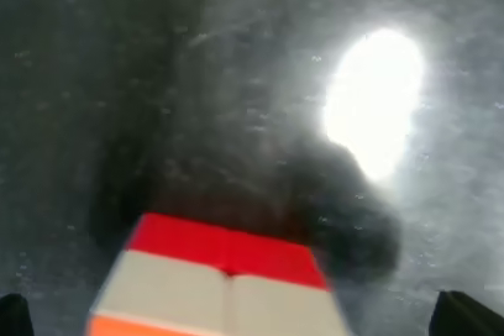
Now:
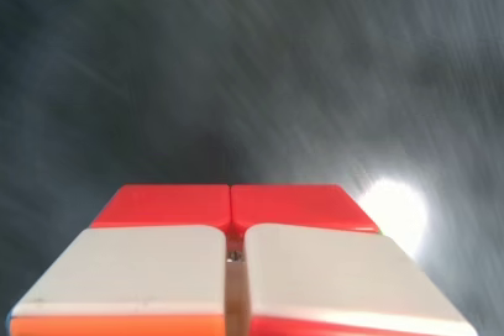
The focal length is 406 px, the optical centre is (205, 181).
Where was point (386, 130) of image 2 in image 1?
[259, 11]
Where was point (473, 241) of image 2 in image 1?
[452, 153]
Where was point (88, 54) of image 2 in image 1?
out of view
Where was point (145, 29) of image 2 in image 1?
out of view
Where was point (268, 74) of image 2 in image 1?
out of view
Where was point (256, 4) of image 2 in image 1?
out of view
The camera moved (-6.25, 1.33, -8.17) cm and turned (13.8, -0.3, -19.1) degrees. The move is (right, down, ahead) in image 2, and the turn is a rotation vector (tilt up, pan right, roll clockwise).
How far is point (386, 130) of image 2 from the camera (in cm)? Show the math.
Match in image 1: (259, 11)
Lens distortion: small
Without the rotation = (259, 11) rotated by (-13.8, 0.3, 19.1) degrees = (292, 141)
Parallax in x = 292 − 386 = -94 px
Pixels from centre = 292 − 205 = 87 px
Depth = (focal length × move right − pixels from centre × move ahead) ÷ parallax = (406 × (-6.25) − 87 × (-8.17)) ÷ (-94) = (-2537.5 − (-710.79)) ÷ (-94) = -1826.71 ÷ (-94) = 19.4 cm
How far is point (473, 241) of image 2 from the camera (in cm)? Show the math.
Match in image 1: (452, 153)
Lens distortion: small
Without the rotation = (452, 153) rotated by (-13.8, 0.3, 19.1) degrees = (443, 337)
Parallax in y = 337 − 241 = 96 px
Pixels from centre = 337 − 181 = 156 px
Depth = (focal length × move down − pixels from centre × move ahead) ÷ parallax = (406 × 1.33 − 156 × (-8.17)) ÷ 96 = (539.98 − (-1274.52)) ÷ 96 = 1814.5 ÷ 96 = 18.9 cm
